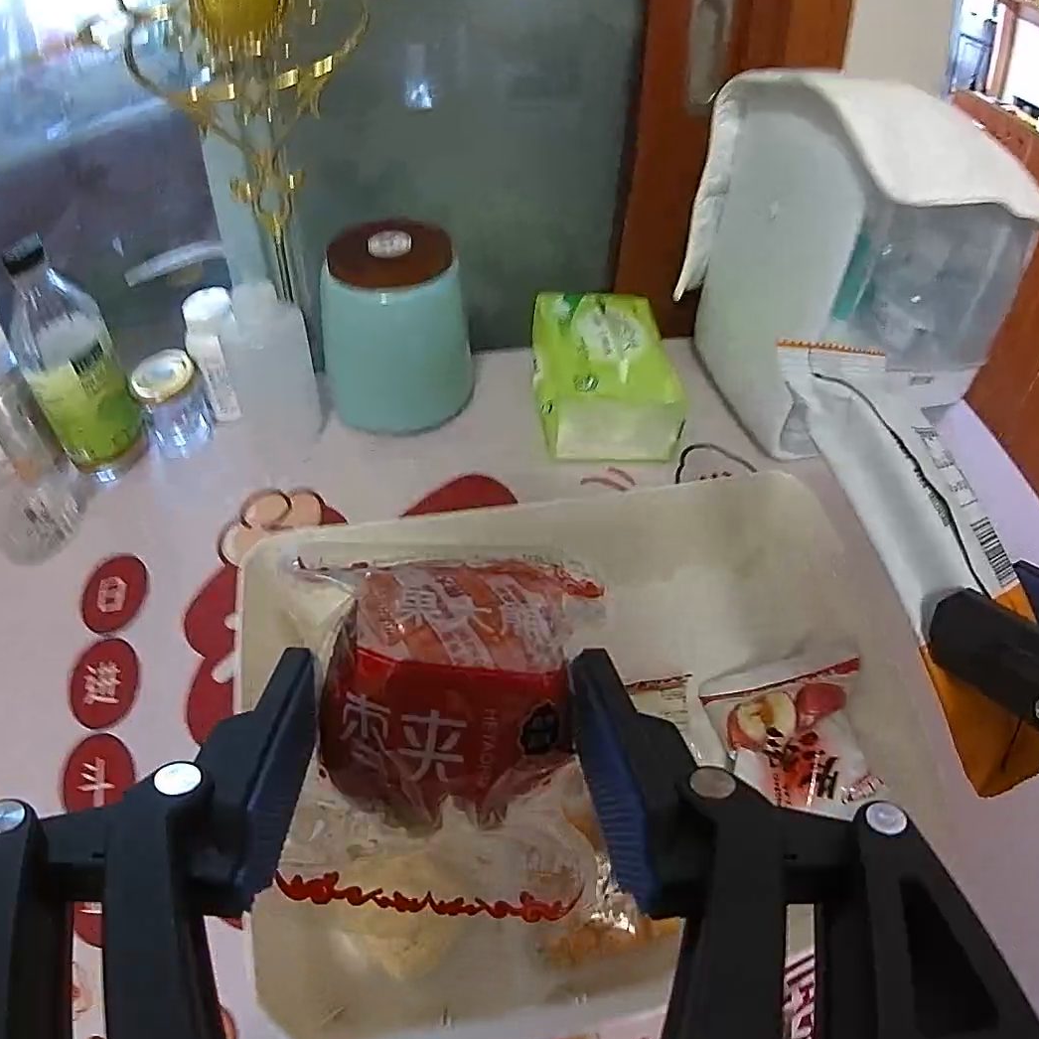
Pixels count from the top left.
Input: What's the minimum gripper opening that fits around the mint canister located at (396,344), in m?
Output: 0.100 m
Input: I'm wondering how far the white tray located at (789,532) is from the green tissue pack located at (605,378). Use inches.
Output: 6.3 in
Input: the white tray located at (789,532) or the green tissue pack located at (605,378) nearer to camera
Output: The white tray
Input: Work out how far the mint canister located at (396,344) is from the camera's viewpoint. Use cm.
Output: 39.6 cm
